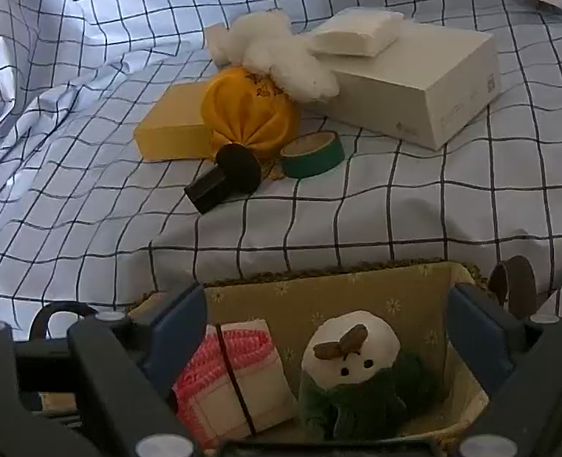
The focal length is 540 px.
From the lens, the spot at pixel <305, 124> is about 0.456 m away.
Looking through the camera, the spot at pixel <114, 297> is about 0.388 m away.
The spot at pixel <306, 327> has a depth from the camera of 0.353 m.
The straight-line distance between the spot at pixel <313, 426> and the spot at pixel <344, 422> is 0.020 m.
